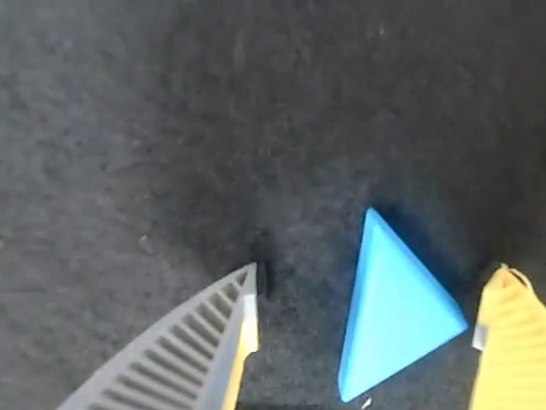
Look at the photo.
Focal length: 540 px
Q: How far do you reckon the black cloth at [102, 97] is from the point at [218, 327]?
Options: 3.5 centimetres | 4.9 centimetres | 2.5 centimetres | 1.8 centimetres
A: 4.9 centimetres
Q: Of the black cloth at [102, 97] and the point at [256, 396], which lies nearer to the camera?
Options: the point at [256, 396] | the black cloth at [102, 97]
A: the black cloth at [102, 97]
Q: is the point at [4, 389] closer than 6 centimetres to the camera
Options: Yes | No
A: No
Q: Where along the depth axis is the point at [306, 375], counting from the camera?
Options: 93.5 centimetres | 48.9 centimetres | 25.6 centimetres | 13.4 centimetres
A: 13.4 centimetres
